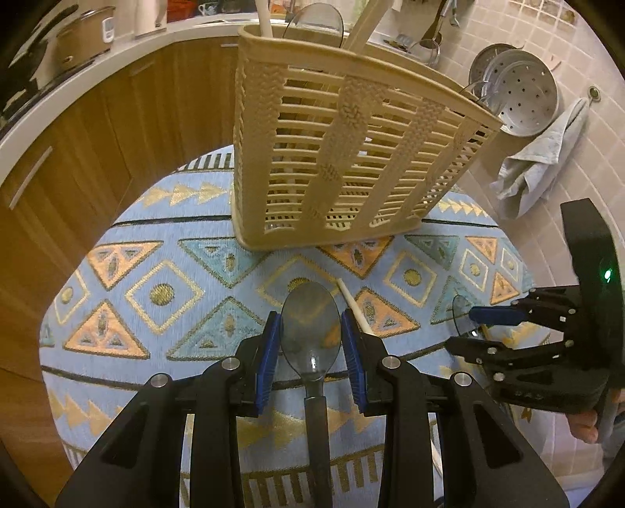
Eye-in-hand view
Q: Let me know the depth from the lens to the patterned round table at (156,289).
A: 15 cm
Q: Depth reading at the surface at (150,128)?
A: 61 cm
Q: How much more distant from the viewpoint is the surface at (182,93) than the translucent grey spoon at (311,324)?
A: 58 cm
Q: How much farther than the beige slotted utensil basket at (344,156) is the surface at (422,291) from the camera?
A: 8 cm
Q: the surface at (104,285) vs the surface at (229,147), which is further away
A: the surface at (229,147)
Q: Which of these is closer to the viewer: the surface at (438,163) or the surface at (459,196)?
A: the surface at (438,163)
